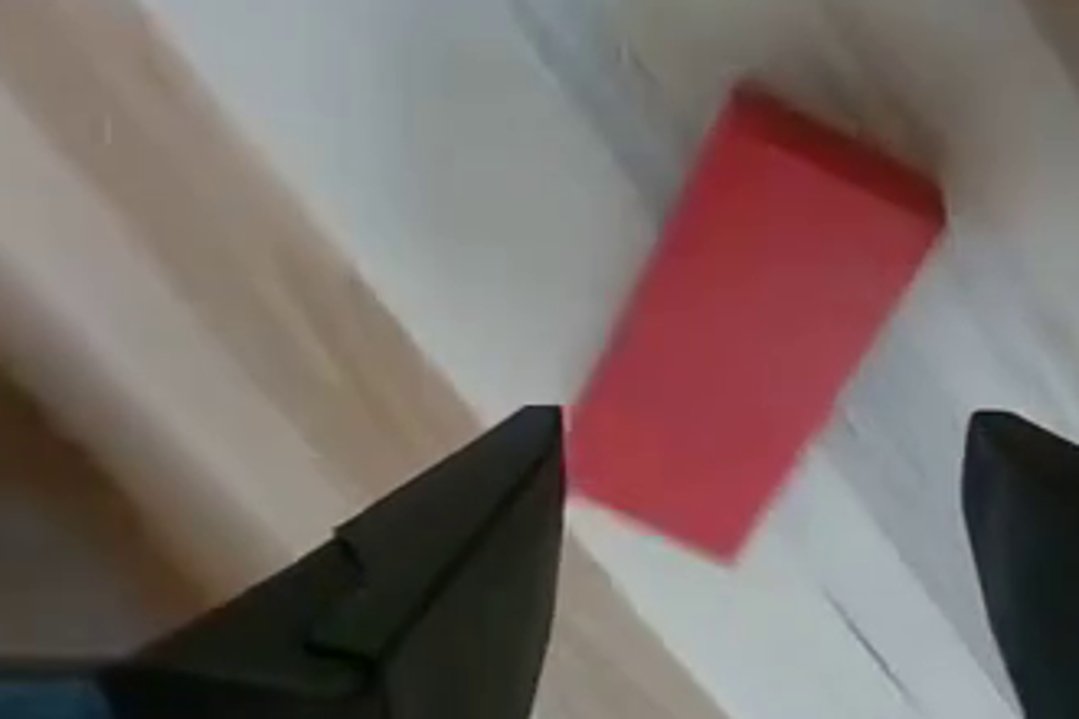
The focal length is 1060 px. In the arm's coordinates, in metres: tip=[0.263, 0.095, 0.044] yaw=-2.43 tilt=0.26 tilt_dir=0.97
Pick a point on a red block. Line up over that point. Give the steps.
Red block: pixel (760, 321)
Spot straight below the gripper: (806, 345)
Error right in the picture ≈ -0.006 m
Error up in the picture ≈ 0.002 m
Picture right, in the arm's axes = (cos(yaw), sin(yaw)) = (cos(-2.43), sin(-2.43)) = (-0.757, -0.653)
Picture up, in the arm's axes = (-sin(yaw), cos(yaw)) = (0.653, -0.757)
Move = error right × picture right + error up × picture up = -0.006 × (-0.757, -0.653) + 0.002 × (0.653, -0.757) = (0.006, 0.002) m
New position = tip + move = (0.263, 0.095) + (0.006, 0.002) = (0.269, 0.097) m
Distance to move = √(0.006² + 0.002²) = 0.006 m
Lined up already (within 0.02 m)? 0.006 < 0.02, so yes
